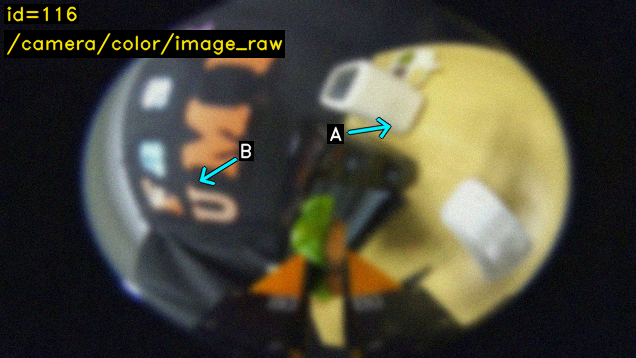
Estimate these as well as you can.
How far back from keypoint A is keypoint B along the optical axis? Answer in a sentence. Keypoint B sits deeper in the scene than keypoint A, by 39.5 cm.
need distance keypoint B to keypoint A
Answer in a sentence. Measured point to point, keypoint B and keypoint A are 83.5 cm apart.
